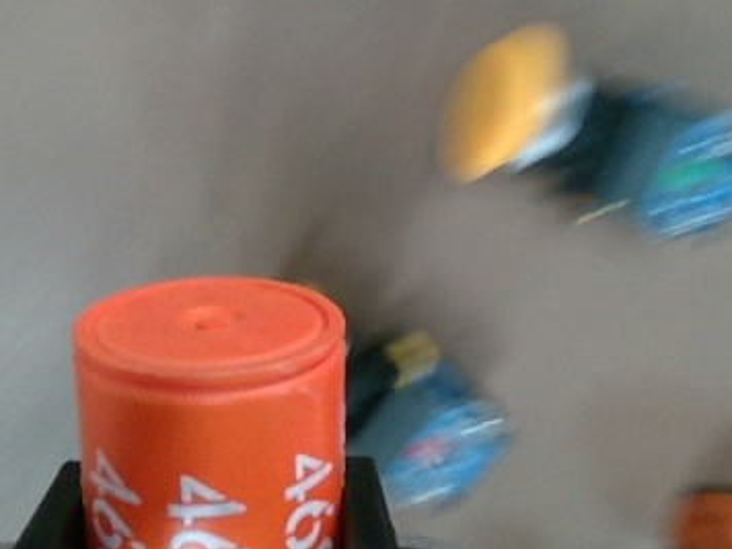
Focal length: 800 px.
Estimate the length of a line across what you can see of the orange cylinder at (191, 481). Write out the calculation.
Actual size ~ 4.3 cm
Opposite edges: (83, 481), (342, 481)
Apparent size = 342 - 83 = 259 px
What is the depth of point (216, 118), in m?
0.228
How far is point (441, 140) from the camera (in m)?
0.236
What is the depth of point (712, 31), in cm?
23.2
